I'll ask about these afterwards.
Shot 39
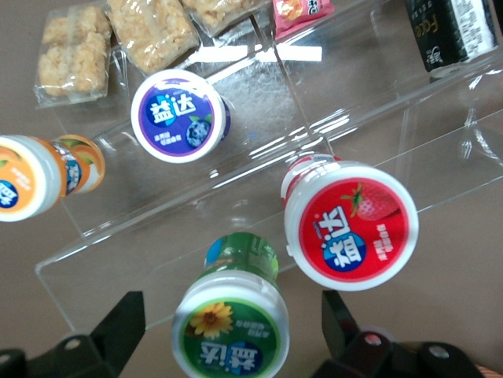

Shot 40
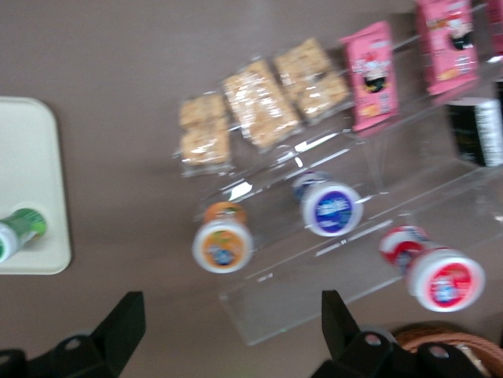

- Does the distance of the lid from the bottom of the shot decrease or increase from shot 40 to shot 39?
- Increase
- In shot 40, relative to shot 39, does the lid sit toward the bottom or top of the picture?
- Bottom
